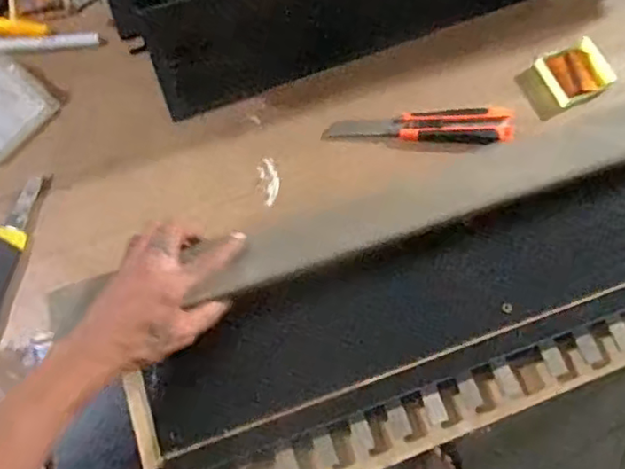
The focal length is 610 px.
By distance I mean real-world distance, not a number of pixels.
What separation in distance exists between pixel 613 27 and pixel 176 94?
20.47 inches

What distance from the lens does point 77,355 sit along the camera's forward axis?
46.6 centimetres

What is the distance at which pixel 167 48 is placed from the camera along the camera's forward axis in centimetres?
67.1

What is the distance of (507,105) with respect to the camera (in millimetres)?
679

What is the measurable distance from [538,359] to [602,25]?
0.41m

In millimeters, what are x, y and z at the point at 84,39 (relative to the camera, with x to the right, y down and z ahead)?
(-271, -234, 732)

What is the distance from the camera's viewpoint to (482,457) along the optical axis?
1.47 metres

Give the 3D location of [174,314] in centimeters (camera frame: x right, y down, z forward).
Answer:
(-11.0, 6.3, 49.6)

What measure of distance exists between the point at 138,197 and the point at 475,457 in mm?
1151

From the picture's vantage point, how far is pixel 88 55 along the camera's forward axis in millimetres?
727

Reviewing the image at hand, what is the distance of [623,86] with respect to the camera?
0.67 metres

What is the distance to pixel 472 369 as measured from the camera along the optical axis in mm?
581

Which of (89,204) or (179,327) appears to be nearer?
(179,327)

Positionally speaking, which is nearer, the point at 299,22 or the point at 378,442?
the point at 378,442

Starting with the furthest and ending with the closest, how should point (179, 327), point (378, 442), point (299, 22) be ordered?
1. point (299, 22)
2. point (378, 442)
3. point (179, 327)

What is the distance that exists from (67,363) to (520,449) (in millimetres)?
1262

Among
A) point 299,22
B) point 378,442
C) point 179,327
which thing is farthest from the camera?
point 299,22

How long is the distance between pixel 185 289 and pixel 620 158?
1.421 feet

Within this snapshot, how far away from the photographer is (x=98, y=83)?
719mm

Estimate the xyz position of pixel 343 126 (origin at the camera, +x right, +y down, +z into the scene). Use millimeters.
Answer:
(37, -123, 681)

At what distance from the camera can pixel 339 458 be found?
0.57 meters

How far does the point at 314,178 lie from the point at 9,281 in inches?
13.23
